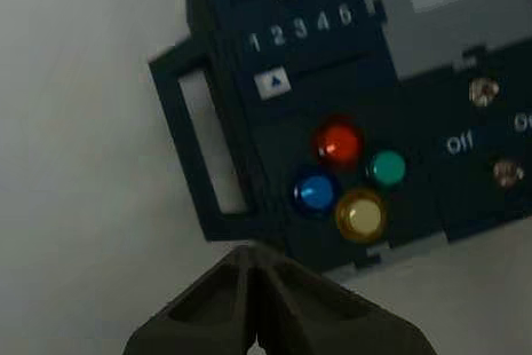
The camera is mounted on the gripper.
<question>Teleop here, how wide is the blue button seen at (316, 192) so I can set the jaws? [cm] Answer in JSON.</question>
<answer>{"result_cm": 2.5}</answer>
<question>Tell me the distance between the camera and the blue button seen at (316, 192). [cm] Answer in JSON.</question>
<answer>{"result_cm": 30.5}</answer>
